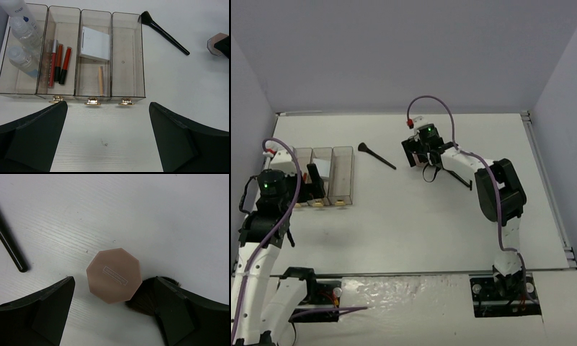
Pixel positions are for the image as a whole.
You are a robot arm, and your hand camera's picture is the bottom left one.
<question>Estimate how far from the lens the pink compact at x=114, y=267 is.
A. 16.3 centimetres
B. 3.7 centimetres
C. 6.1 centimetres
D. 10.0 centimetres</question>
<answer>A</answer>
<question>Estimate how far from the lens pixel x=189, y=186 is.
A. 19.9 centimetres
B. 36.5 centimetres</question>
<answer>A</answer>
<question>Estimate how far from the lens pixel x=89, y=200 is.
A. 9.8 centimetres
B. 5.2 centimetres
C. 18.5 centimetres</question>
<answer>C</answer>
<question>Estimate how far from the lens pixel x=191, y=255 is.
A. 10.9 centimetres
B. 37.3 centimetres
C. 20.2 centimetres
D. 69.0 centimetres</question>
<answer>C</answer>
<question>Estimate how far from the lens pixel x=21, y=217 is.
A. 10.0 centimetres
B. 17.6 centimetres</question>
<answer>B</answer>
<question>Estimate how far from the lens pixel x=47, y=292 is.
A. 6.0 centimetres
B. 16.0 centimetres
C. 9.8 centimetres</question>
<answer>C</answer>
